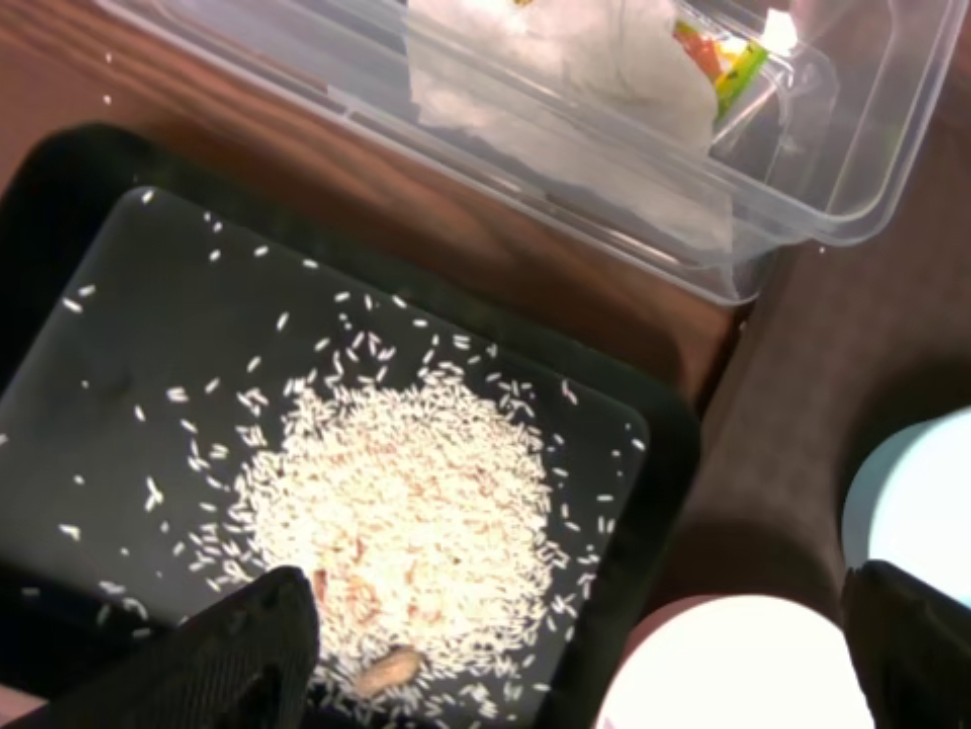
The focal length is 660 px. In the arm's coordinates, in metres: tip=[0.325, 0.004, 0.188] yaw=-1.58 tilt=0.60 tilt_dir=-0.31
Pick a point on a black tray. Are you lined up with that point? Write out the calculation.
Black tray: pixel (29, 640)
Where the gripper would land if it went straight down: (482, 492)
Offset right in the picture ≈ -0.169 m
Offset up in the picture ≈ -0.054 m
Picture right, in the arm's axes = (cos(yaw), sin(yaw)) = (cos(-1.58), sin(-1.58)) = (-0.009, -1.000)
Picture up, in the arm's axes = (-sin(yaw), cos(yaw)) = (1.000, -0.009)
Move = offset right · picture right + offset up · picture up = -0.169 · (-0.009, -1.000) + (-0.054) · (1.000, -0.009) = (-0.052, 0.169) m
Target = tip + move = (0.325, 0.004) + (-0.052, 0.169) = (0.273, 0.173) m
Distance to move = √((-0.052)² + 0.169²) = 0.177 m
Lined up (within 0.02 m)? 0.177 ≥ 0.02, so no
